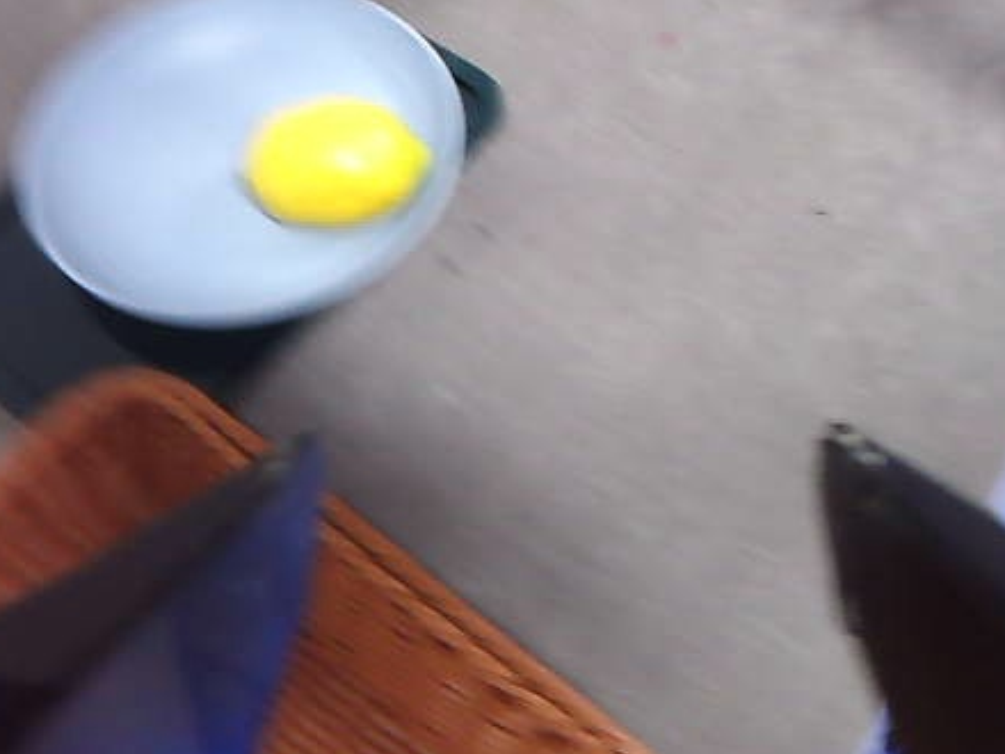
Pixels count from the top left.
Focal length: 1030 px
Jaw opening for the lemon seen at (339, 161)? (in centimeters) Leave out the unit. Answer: 8.2
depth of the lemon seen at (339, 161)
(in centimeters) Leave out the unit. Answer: 45.1
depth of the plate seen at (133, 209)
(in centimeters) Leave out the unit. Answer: 49.9
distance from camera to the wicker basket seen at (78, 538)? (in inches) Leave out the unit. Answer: 15.5
